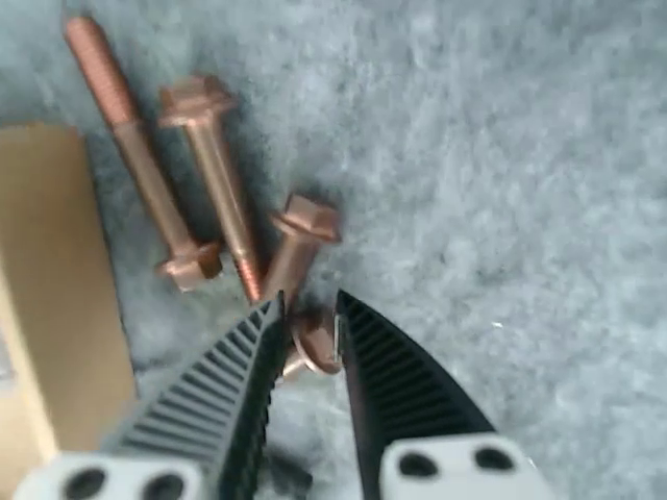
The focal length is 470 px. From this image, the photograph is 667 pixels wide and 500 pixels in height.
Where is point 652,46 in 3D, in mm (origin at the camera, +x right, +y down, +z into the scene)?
(74, -48, 108)

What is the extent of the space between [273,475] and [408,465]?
0.10 metres

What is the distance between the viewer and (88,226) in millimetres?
141

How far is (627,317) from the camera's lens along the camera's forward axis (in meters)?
0.13

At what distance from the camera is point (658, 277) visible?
128 mm

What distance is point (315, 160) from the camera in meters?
0.13

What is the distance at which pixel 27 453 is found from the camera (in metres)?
0.19

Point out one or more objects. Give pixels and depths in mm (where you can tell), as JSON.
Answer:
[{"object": "cardboard box", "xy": [52, 293]}, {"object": "grey carpet", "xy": [500, 156], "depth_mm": 123}]

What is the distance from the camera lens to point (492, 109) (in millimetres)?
119

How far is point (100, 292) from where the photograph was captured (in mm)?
146

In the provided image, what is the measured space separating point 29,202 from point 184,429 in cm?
7.7

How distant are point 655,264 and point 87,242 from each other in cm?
16.0

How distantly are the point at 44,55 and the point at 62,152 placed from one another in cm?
2.7

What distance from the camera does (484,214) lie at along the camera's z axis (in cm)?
12.9

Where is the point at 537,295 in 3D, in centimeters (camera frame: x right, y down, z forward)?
(5.8, 1.1, 13.4)
